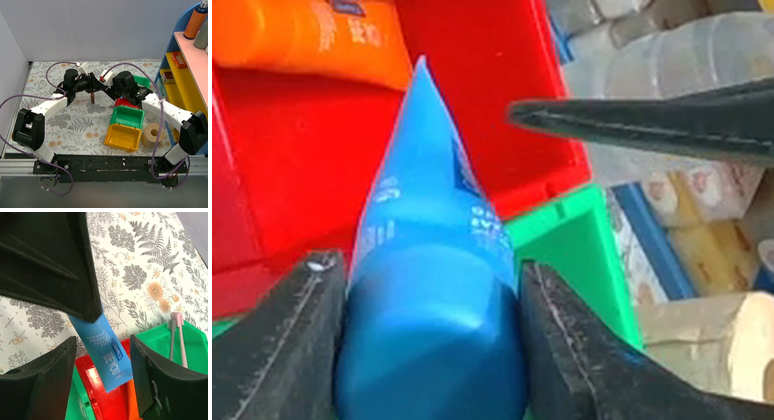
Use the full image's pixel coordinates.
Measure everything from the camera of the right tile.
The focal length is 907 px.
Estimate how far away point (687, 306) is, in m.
0.45
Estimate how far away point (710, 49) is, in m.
0.38
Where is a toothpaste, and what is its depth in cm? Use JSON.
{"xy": [425, 308], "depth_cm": 12.7}
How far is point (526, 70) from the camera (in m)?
0.40
